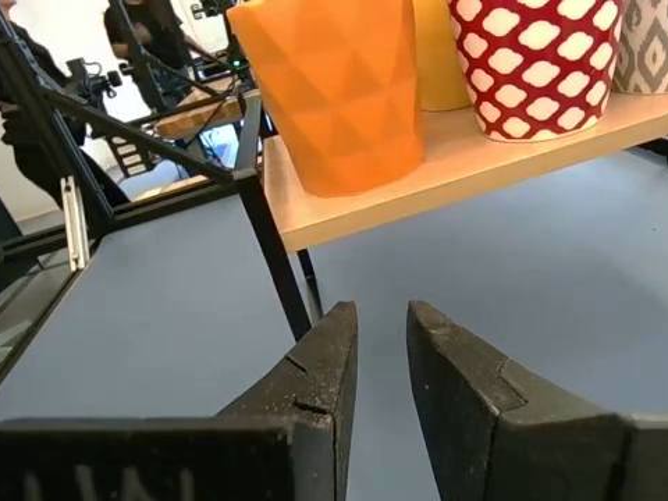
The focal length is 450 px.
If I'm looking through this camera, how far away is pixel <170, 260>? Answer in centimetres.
approx. 53.0 cm
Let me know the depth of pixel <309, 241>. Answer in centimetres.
approx. 21.5 cm
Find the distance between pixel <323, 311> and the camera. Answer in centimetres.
approx. 37.7 cm
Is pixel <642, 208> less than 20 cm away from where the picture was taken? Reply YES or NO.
NO
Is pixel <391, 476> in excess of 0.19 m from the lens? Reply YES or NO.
YES
